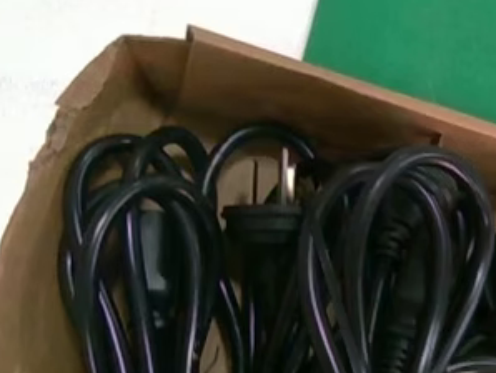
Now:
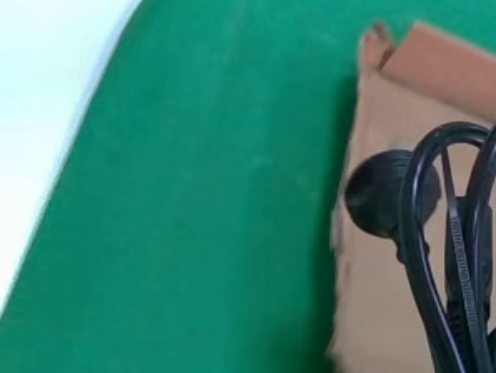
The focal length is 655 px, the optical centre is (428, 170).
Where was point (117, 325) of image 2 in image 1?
[422, 13]
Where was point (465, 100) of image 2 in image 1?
out of view
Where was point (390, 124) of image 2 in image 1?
out of view
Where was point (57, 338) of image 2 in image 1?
[375, 15]
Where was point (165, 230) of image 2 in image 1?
out of view
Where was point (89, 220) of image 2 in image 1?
out of view
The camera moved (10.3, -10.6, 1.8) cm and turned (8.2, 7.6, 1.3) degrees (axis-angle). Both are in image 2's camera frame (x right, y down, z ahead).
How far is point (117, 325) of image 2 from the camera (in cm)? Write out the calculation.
Same point in image 1: (422, 13)
Lens distortion: small
With the camera's turn undone = (422, 13) rotated by (-8.2, -7.6, -1.3) degrees = (333, 110)
Disparity in x = 333 - 117 = 216 px
Pixels from centre = 333 - 428 = -95 px
Depth = (focal length * move right - pixels from centre * move ahead) / disparity = (655 * 10.3 - (-95) * 1.8) / 216 = (6746.5 - (-171)) / 216 = 6917.5 / 216 = 32.0 cm
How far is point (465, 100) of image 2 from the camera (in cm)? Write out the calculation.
Same point in image 1: out of view, so can't triangulate
Estimated depth: about 48.9 cm
